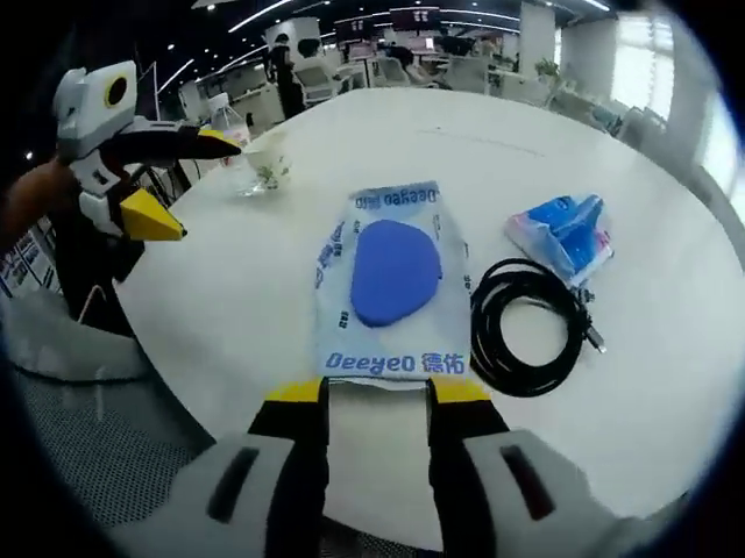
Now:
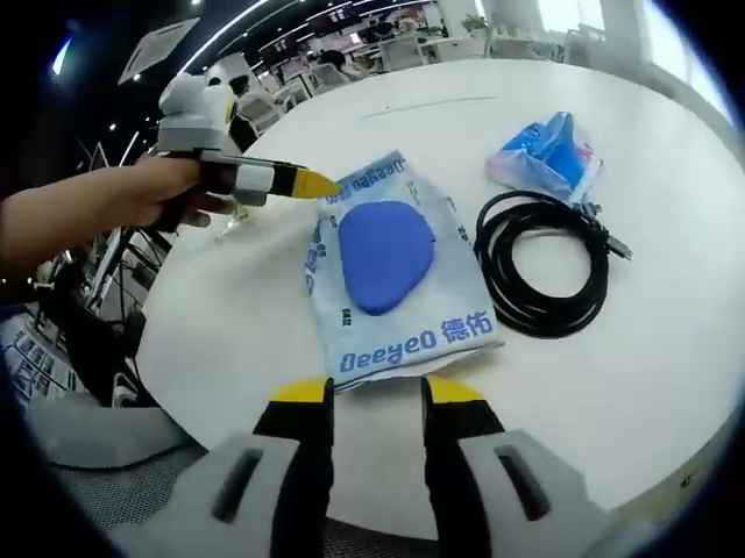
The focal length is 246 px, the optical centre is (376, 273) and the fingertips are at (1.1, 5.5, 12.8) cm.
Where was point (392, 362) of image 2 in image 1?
[373, 372]
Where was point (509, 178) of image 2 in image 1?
[525, 243]
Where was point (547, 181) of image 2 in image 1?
[556, 259]
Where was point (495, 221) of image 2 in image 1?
[498, 279]
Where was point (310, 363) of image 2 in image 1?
[298, 350]
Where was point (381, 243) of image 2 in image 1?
[393, 265]
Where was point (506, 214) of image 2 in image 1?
[510, 276]
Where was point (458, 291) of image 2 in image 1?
[445, 330]
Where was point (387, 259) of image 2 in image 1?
[394, 282]
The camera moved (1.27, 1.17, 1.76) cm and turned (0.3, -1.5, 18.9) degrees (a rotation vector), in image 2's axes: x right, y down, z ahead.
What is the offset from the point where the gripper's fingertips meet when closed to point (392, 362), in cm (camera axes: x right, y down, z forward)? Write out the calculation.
In image 1: (373, 372)
Lens distortion: too large to triangulate
Depth by eye ≈ 12.9 cm
Right of the camera ≈ 0.9 cm
Down from the camera ≈ 4.9 cm
Offset = (right, down, depth) - fingertips = (0.9, 4.9, 12.9) - (1.1, 5.5, 12.8) = (-0.2, -0.6, 0.1) cm
Between the fingers? yes
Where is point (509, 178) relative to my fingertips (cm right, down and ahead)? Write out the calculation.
In image 1: (525, 243)
Lens distortion: too large to triangulate
Depth by eye ≈ 18.9 cm
Right of the camera ≈ 12.1 cm
Down from the camera ≈ -8.7 cm
Offset = (right, down, depth) - fingertips = (12.1, -8.7, 18.9) - (1.1, 5.5, 12.8) = (11.0, -14.2, 6.1) cm
Between the fingers? no
